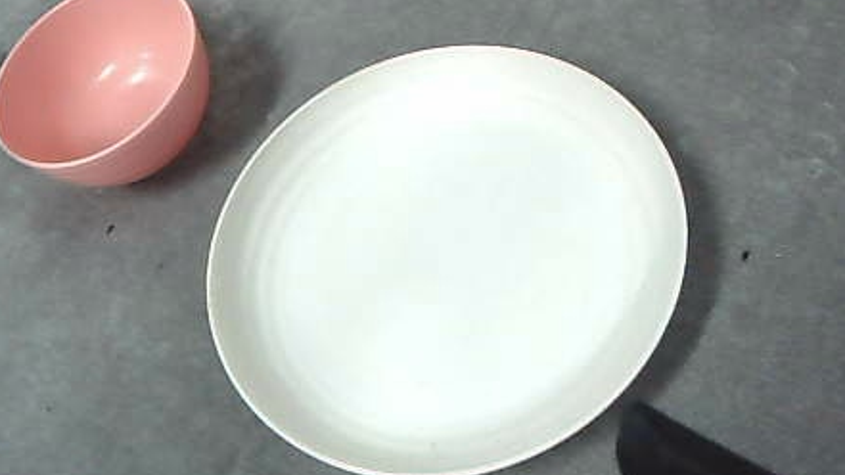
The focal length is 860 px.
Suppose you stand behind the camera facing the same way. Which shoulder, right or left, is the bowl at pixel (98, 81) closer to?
Left
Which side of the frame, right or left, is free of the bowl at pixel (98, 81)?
Right
